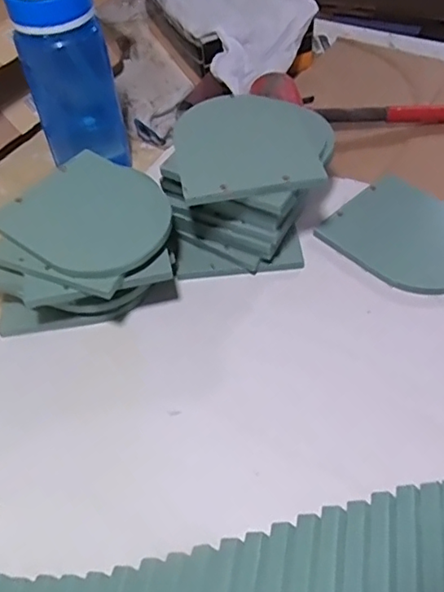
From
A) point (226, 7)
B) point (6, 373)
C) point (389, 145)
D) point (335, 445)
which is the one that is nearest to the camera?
point (335, 445)

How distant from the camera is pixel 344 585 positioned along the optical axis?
0.32 metres

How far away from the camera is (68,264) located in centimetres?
54.6

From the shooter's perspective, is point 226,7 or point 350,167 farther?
point 226,7

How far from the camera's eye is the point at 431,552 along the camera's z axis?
0.33 meters

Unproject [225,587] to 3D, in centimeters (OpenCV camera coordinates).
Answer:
(0.2, 16.7, 32.8)

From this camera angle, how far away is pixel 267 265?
627 mm

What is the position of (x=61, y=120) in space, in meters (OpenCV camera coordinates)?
(-0.197, -0.215, 0.672)

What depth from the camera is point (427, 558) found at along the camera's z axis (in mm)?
330

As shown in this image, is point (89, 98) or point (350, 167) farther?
point (350, 167)

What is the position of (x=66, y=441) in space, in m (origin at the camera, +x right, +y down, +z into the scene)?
(-0.147, 0.138, 0.535)

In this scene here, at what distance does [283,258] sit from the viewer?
2.098 feet

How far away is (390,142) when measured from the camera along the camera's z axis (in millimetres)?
801

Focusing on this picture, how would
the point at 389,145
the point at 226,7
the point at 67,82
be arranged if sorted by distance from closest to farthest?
the point at 67,82, the point at 389,145, the point at 226,7

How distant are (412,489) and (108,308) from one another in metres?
0.34

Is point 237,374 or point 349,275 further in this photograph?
point 349,275

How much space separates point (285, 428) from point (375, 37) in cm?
83.9

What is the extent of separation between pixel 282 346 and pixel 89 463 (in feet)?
0.72

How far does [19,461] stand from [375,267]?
0.42 meters

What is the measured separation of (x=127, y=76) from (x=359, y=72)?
41.3 centimetres

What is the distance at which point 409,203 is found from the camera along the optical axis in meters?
0.66

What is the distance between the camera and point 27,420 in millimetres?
554

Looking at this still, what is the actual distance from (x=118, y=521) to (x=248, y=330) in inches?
8.82
